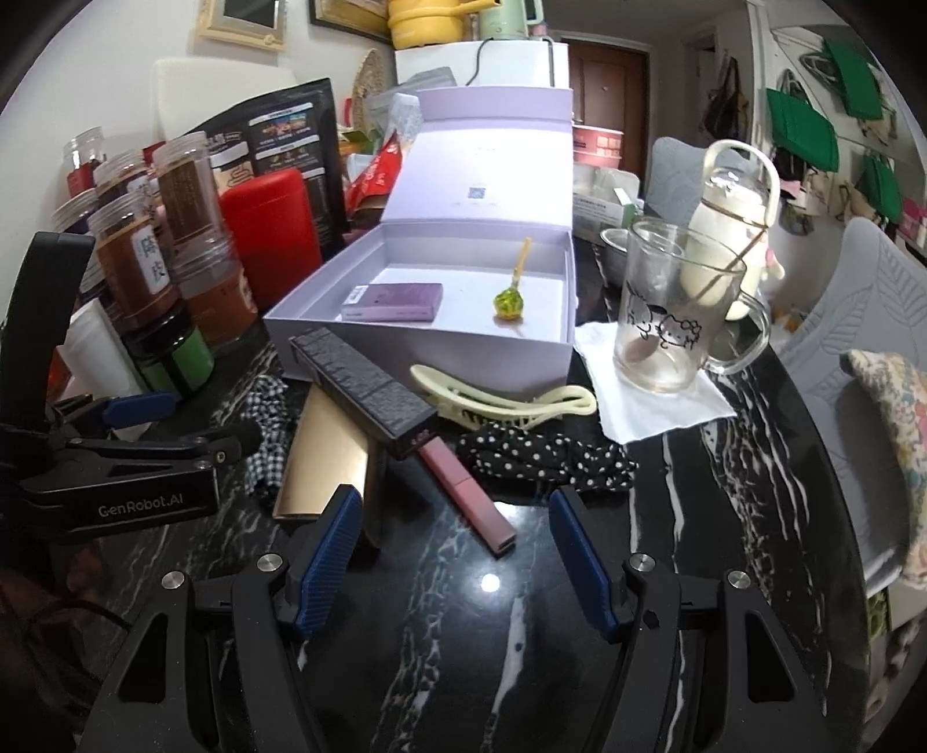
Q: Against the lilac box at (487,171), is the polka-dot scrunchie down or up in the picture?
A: down
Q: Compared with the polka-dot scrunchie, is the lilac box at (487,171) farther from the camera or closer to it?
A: farther
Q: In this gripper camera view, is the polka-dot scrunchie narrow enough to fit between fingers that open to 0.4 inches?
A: No
